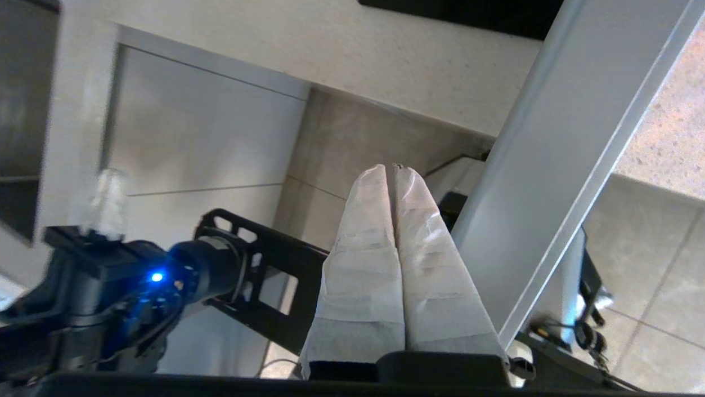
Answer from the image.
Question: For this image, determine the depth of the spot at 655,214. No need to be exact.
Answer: 37 inches

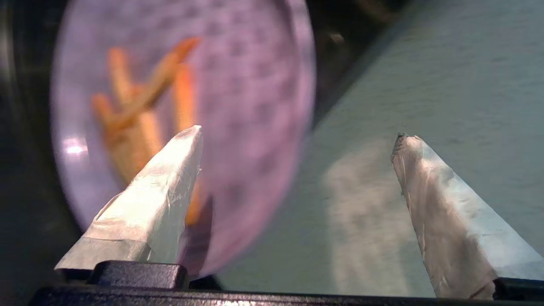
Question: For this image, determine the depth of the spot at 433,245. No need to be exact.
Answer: 3 inches

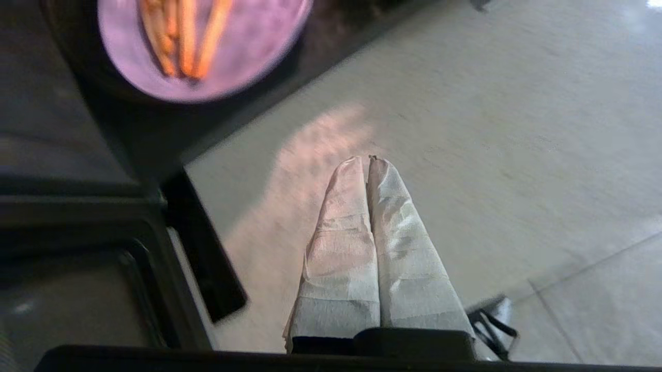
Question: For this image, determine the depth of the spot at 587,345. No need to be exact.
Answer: 37 inches

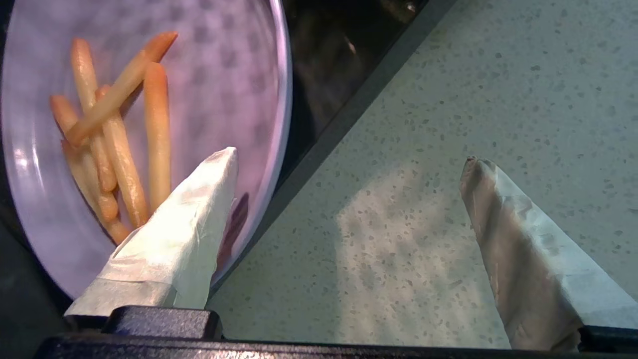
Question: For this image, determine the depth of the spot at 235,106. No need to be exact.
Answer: 6 inches

